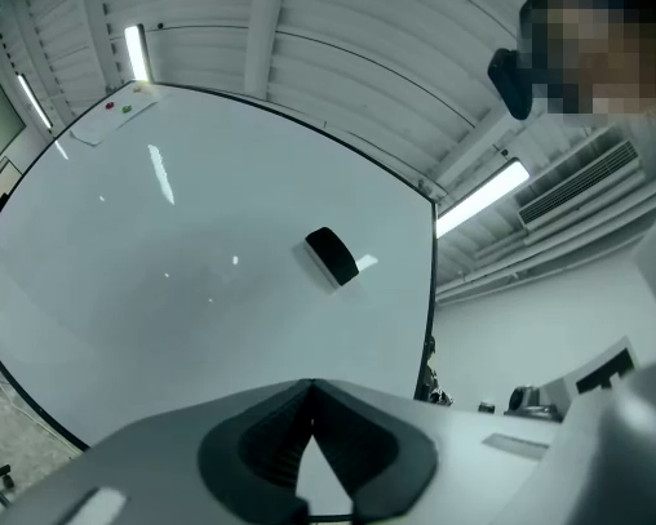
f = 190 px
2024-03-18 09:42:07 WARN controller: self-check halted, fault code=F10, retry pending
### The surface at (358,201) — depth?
~44.6 cm

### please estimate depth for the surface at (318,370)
~27.5 cm

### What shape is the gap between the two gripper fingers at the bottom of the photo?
Roughly triangular

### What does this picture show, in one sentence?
A wide-angle view from behind a dark gripper shows a large whiteboard with an eraser on it in a room with an exposed ceiling.

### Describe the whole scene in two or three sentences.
A large, glossy white panel with a dark frame fills much of the view, with a black and white block resting on its surface and a pale sheet with small red and green spots near its top left corner. Bright long lights hang from a pale ridged ceiling, and pipes and a vent run along the right side. A pair of dark gripper fingers is at the bottom, and a pixelated patch covers the top right corner.

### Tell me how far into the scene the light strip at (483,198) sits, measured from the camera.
~125.1 cm

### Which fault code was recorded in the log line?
The recorded fault code was F10.

